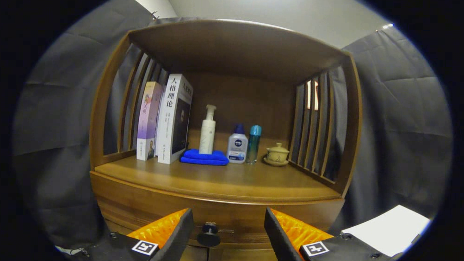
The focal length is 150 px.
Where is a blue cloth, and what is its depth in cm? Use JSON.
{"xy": [214, 159], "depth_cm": 42.1}
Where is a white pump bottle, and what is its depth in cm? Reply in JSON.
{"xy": [208, 123], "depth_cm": 46.1}
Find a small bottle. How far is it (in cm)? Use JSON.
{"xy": [256, 129], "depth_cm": 47.9}
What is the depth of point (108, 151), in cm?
64.1
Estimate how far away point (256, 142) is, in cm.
49.2
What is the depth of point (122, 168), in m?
0.262
